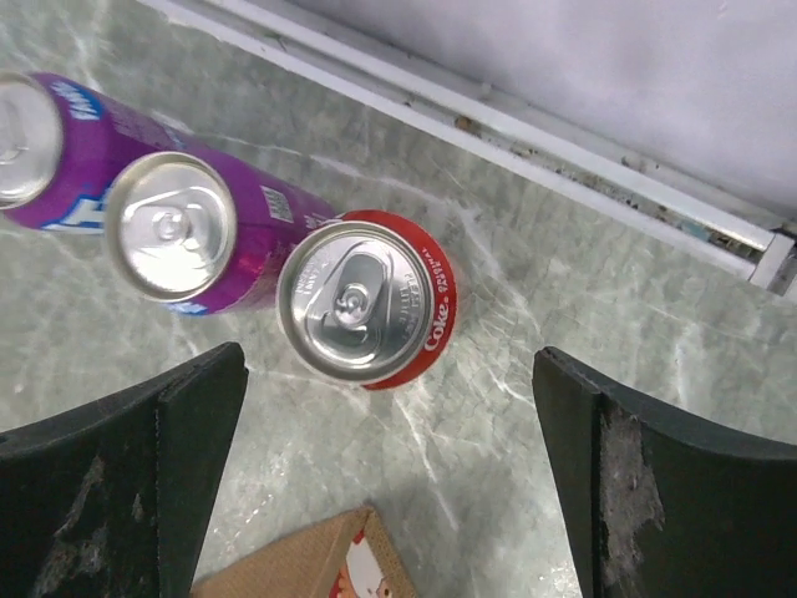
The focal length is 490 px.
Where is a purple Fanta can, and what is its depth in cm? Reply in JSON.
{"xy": [203, 229], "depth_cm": 17.4}
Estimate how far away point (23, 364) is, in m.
0.325
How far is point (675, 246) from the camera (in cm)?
25.0
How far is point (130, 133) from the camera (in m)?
0.211
